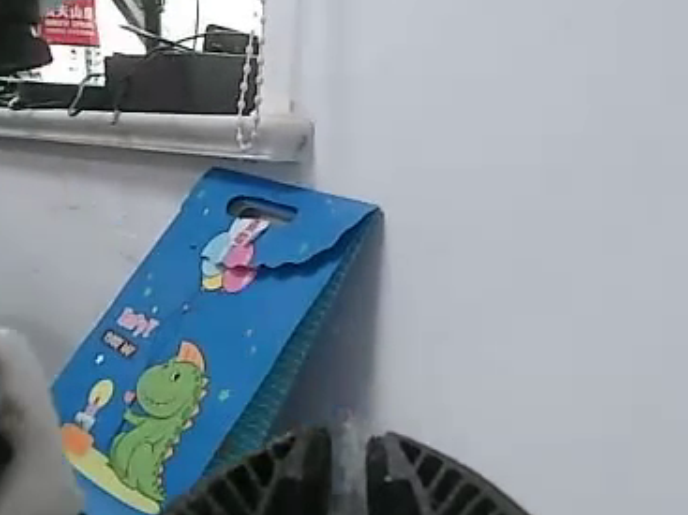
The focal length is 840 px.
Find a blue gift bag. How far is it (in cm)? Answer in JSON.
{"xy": [173, 388], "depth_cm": 57.2}
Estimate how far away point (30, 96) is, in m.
0.86
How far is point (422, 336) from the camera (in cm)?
56.4
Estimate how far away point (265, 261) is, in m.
0.59
